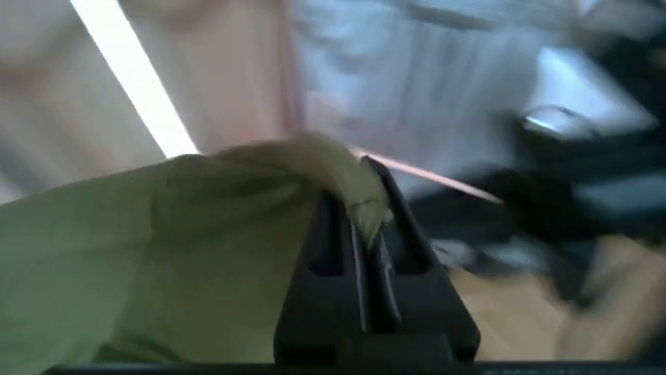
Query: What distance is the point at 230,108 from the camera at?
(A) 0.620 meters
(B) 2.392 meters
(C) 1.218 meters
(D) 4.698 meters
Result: A
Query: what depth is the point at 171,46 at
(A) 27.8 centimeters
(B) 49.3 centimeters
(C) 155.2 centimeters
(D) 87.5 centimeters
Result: B
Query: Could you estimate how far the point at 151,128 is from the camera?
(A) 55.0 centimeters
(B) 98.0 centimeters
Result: A
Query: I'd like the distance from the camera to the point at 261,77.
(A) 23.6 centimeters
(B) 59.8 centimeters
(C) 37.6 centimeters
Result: B
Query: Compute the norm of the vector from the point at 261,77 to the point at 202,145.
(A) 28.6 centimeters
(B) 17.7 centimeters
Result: B
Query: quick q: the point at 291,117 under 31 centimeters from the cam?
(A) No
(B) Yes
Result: A
